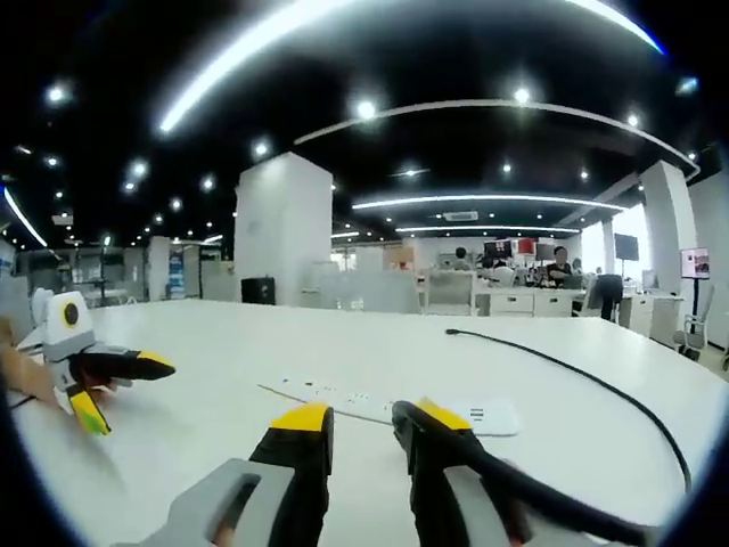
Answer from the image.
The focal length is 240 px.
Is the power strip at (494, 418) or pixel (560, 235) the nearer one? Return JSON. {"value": "power strip at (494, 418)"}
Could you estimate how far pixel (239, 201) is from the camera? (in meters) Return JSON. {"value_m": 2.935}
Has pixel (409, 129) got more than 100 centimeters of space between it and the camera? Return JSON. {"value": true}
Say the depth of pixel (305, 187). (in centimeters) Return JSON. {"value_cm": 293.9}
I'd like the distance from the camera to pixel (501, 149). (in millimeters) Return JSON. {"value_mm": 2896}
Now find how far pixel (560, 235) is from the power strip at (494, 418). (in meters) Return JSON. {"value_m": 7.276}
